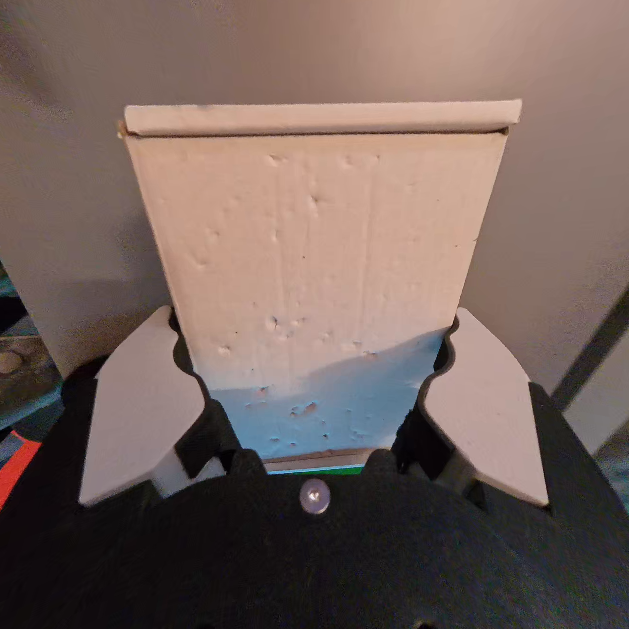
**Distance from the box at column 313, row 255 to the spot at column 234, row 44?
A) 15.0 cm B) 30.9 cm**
A) 15.0 cm

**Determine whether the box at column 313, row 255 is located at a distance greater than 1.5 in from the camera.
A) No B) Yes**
B) Yes

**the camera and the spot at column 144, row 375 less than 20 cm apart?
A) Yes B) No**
A) Yes

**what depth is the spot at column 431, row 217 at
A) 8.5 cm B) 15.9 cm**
A) 8.5 cm

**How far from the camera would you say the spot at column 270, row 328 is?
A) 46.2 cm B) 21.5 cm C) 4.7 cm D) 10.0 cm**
D) 10.0 cm

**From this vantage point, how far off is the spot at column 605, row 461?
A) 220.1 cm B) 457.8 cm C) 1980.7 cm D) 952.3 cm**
A) 220.1 cm

